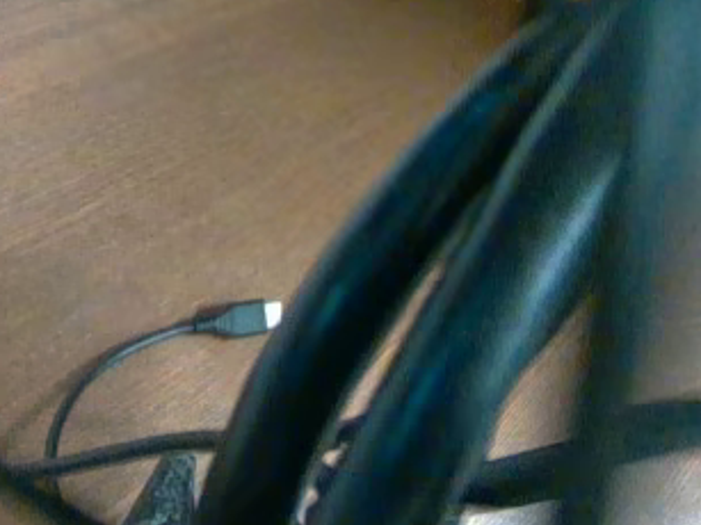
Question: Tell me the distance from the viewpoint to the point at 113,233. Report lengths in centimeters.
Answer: about 42.4 centimetres

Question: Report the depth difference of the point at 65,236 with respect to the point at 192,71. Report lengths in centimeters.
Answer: about -12.5 centimetres

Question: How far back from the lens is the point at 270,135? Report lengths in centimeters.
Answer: about 53.3 centimetres

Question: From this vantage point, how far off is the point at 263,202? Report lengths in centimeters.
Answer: about 49.4 centimetres

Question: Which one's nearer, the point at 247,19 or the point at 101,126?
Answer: the point at 101,126

